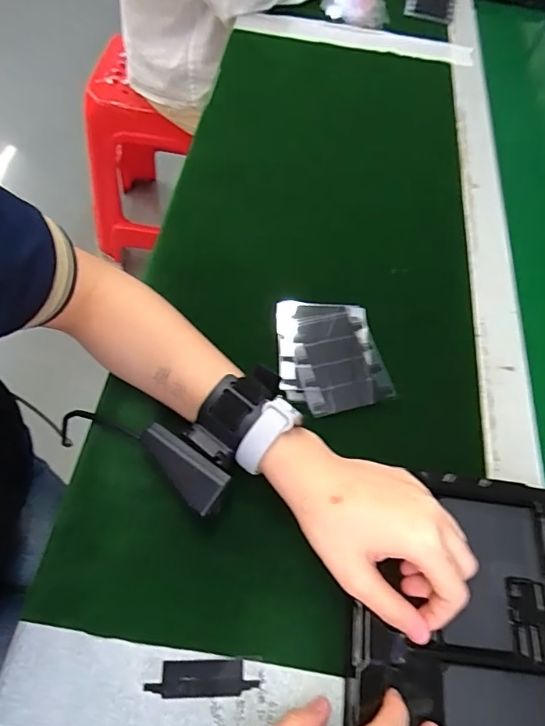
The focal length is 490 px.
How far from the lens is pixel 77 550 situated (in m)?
0.328

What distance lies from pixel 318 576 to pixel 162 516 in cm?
11.2

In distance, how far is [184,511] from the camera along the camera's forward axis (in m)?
0.335

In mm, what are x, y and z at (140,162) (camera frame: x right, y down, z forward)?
(-401, -611, 1500)

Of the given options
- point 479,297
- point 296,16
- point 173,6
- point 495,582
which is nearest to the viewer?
point 495,582

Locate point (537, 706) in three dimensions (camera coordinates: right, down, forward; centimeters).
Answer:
(15.5, 20.1, 28.7)

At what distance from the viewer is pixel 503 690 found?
0.290 meters

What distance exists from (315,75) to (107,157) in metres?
0.636

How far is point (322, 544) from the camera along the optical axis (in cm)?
29.5

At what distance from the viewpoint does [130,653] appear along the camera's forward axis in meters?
0.298

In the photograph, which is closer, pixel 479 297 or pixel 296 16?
pixel 479 297

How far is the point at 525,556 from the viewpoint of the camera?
0.329 meters

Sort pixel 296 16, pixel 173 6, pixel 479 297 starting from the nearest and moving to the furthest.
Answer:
pixel 479 297 < pixel 296 16 < pixel 173 6

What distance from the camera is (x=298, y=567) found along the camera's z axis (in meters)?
0.316

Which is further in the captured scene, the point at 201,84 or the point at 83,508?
the point at 201,84

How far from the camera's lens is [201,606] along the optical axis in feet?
1.022

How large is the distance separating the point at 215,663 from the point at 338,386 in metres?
0.212

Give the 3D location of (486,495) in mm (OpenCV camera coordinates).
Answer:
(152, 94, 348)

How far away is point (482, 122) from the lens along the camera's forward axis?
0.575 meters

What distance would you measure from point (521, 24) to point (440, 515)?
87.0cm

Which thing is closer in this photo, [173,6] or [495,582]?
[495,582]

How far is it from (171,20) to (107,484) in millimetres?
770

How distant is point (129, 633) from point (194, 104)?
85.6cm
